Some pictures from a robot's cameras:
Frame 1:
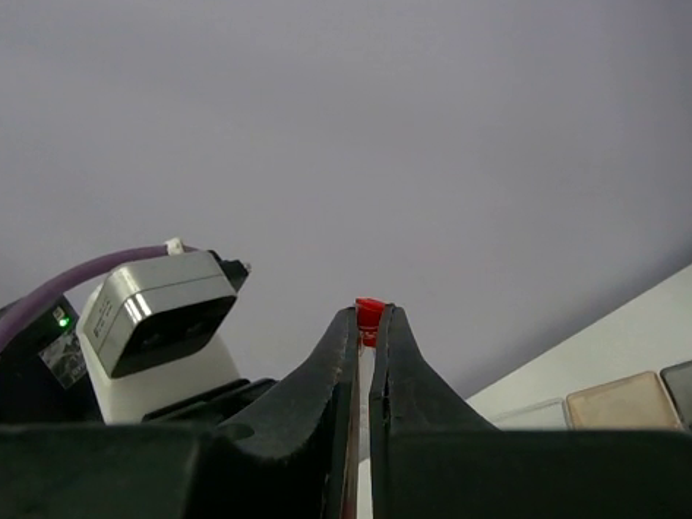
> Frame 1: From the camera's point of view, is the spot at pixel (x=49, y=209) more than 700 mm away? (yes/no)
No
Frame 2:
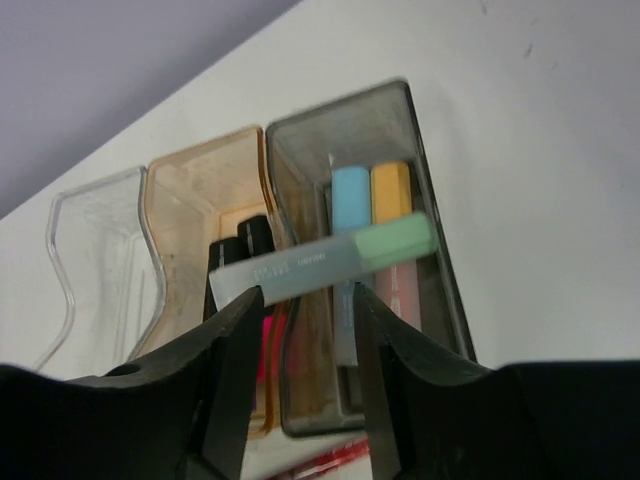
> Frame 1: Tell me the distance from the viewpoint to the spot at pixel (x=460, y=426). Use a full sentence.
The depth of the spot at pixel (x=460, y=426) is 74 mm.
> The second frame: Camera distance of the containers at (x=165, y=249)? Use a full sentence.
The camera is separated from the containers at (x=165, y=249) by 236 mm.
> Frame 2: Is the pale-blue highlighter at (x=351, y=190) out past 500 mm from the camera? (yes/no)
No
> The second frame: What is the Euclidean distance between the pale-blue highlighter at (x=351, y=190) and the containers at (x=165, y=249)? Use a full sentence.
Measured point to point, the pale-blue highlighter at (x=351, y=190) and the containers at (x=165, y=249) are 116 mm apart.
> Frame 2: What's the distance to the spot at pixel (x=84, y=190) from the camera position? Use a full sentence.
Seen from the camera, the spot at pixel (x=84, y=190) lies at a depth of 253 mm.
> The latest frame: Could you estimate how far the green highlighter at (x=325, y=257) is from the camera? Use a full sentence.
From where the picture was taken, the green highlighter at (x=325, y=257) is about 192 mm away.
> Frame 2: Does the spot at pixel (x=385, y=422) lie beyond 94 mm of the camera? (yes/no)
No
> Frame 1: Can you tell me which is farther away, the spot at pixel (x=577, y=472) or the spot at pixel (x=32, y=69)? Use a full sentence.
When the spot at pixel (x=577, y=472) and the spot at pixel (x=32, y=69) are compared by camera distance, the farther is the spot at pixel (x=32, y=69).
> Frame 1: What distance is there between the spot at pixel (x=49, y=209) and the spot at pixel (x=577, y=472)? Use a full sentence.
The segment joining the spot at pixel (x=49, y=209) and the spot at pixel (x=577, y=472) has a length of 594 mm.
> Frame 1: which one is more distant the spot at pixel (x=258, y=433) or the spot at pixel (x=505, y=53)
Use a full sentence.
Between the spot at pixel (x=258, y=433) and the spot at pixel (x=505, y=53), the one lying at greater depth is the spot at pixel (x=505, y=53).
